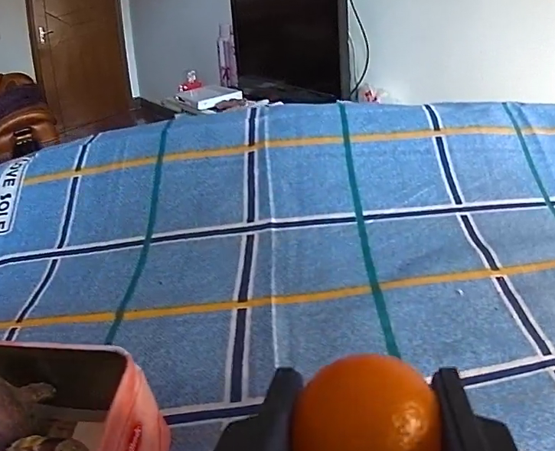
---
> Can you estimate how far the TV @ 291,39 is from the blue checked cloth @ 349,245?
Approximately 1583 mm.
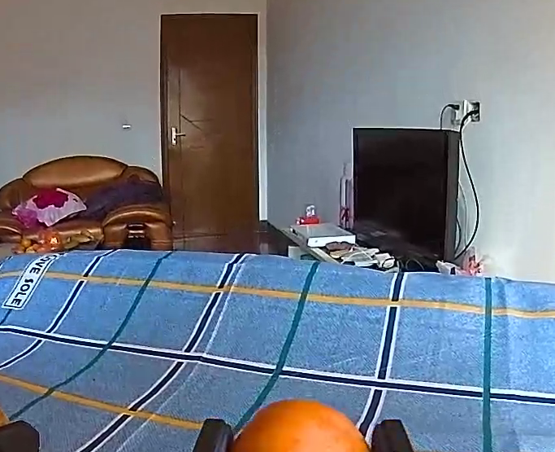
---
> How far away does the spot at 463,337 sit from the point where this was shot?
Approximately 362 mm.
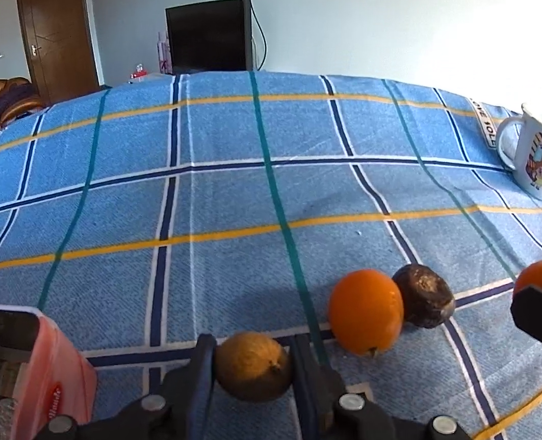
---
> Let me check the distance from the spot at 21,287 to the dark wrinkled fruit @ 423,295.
Approximately 239 mm.
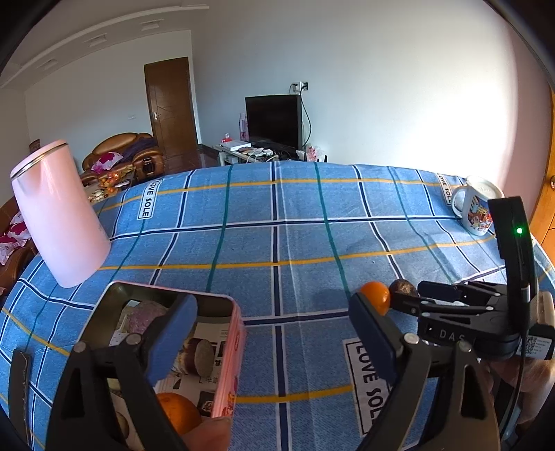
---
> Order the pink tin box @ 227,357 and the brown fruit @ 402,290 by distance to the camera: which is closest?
The pink tin box.
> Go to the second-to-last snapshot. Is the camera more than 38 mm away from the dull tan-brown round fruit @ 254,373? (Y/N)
Y.
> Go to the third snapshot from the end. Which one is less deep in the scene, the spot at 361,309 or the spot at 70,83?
The spot at 361,309.
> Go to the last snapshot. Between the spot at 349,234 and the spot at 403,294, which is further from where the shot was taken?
The spot at 349,234.
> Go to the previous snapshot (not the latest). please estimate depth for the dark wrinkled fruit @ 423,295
Approximately 135 mm.
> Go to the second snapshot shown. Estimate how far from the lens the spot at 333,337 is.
Approximately 386 mm.
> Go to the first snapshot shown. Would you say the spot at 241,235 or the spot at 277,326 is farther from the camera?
The spot at 241,235.
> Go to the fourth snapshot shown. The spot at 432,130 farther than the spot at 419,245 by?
Approximately 524 mm.
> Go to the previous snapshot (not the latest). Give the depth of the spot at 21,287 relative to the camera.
Approximately 152 mm.
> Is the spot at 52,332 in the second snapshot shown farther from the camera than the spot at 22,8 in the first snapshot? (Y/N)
N.
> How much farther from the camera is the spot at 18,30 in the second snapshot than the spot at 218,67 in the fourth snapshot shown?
1543 mm.
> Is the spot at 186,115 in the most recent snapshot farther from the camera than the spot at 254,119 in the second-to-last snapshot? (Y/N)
Y.
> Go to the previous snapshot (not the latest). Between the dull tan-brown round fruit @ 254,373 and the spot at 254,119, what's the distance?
Approximately 237 mm.
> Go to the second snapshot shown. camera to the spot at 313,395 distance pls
Approximately 333 mm.
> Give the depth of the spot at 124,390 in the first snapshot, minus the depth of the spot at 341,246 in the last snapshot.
-119 mm.
